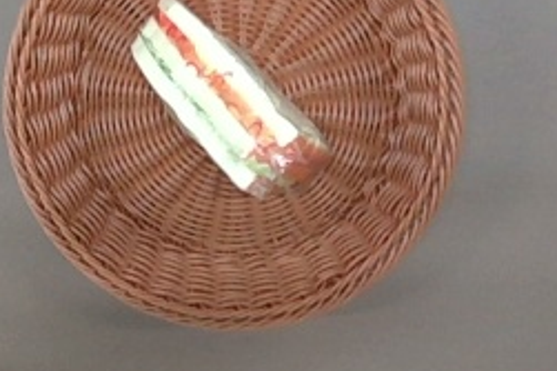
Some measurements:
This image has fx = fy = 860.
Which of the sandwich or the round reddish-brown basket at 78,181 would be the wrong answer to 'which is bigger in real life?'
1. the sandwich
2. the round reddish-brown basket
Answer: 1. the sandwich
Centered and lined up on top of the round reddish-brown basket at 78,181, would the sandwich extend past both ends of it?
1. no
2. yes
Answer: 1. no
